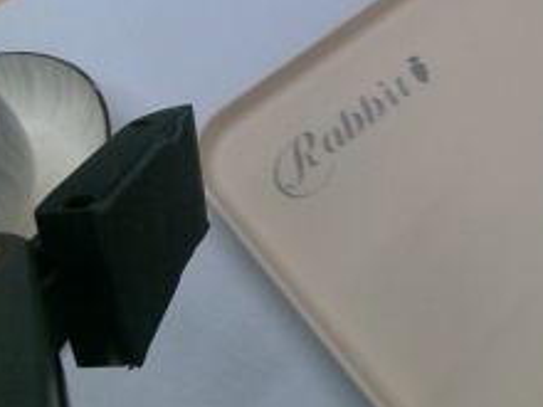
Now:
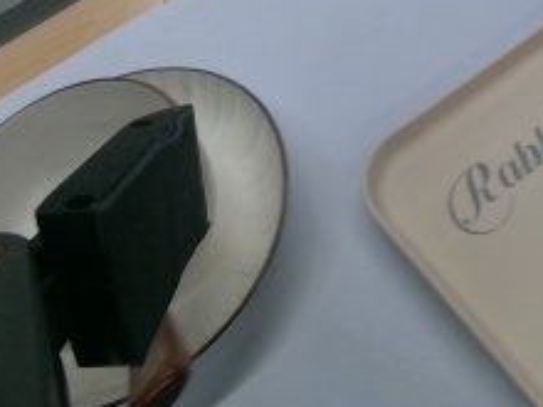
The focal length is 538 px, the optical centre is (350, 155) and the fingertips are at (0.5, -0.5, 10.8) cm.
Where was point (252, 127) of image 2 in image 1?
[88, 109]
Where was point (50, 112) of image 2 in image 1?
out of view
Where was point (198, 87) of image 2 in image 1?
[38, 72]
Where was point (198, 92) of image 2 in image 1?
[39, 77]
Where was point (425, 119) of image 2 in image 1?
[258, 92]
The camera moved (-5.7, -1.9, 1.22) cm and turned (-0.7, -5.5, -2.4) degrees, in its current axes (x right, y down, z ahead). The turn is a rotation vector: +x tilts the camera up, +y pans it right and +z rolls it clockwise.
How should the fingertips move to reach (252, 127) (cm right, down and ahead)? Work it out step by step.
Match in image 1: (88, 109)
Lens distortion: small
Corrected for the turn = (88, 109) rotated by (0.7, 5.5, 2.4) degrees = (151, 95)
Parallax in x = 151 - 252 = -101 px
Pixels from centre = 151 - 350 = -199 px
Depth = (focal length × move right - pixels from centre × move ahead) / parallax = (538 × (-5.7) - (-199) × 1.22) / (-101) = (-3066.6 - (-242.78)) / (-101) = -2823.82 / (-101) = 28.0 cm
Right of the camera = (x - centre x) × depth / focal length = (252 - 350) × 28.0 / 538 = -5.1 cm
Down from the camera = (y - centre y) × depth / focal length = (127 - 155) × 28.0 / 538 = -1.5 cm
From the fingertips = (right, down, depth) - fingertips = (-5.1, -1.5, 28.0) - (0.5, -0.5, 10.8) = (-5.6, -1.0, 17.2) cm
Would closing now pinch that exact spot? no
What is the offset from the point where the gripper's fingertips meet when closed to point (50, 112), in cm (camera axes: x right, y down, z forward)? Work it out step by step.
Match in image 1: out of view, so can't triangulate
Depth ≈ 24.4 cm
Right of the camera = (x - centre x) × depth / focal length = (50 - 350) × 24.4 / 538 = -13.6 cm
Down from the camera = (y - centre y) × depth / focal length = (112 - 155) × 24.4 / 538 = -2.0 cm
From the fingertips = (right, down, depth) - fingertips = (-13.6, -2.0, 24.4) - (0.5, -0.5, 10.8) = (-14.1, -1.5, 13.6) cm
Would closing now pinch that exact spot? no
